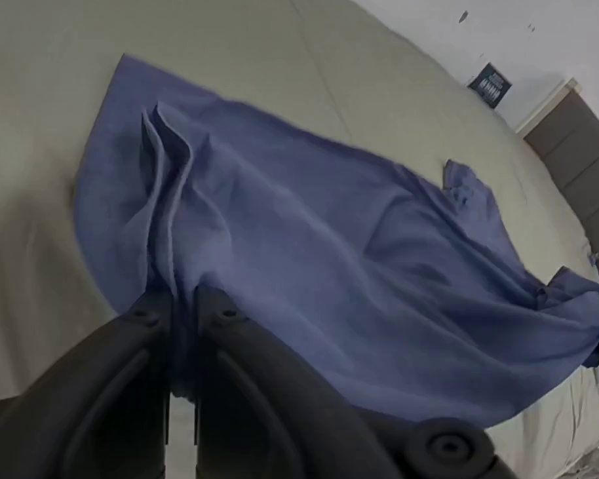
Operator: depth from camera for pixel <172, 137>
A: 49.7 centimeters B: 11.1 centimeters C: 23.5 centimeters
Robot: C
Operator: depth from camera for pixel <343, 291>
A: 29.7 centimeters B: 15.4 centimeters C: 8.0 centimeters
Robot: A
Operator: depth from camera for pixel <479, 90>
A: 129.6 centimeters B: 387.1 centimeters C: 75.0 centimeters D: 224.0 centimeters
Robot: A
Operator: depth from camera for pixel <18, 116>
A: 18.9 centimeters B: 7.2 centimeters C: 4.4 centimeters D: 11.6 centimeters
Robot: A
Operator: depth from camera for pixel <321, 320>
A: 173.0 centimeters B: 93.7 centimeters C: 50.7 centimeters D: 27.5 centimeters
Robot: D
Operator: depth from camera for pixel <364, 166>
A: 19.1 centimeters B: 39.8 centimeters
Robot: B
